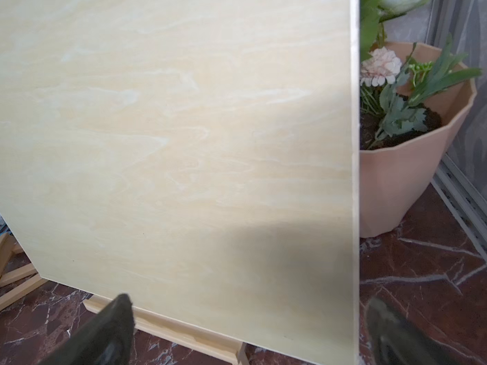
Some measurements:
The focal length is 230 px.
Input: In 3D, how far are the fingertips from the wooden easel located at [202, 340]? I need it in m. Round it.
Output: approx 0.18 meters
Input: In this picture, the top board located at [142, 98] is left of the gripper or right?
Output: I'm going with left.
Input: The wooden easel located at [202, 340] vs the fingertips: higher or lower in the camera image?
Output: In the camera image, the wooden easel located at [202, 340] appears lower than the fingertips.
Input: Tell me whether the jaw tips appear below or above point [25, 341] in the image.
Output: The jaw tips appear above point [25, 341] in the image.
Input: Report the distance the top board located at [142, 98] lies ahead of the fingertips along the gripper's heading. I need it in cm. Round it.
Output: Approximately 9 centimeters.
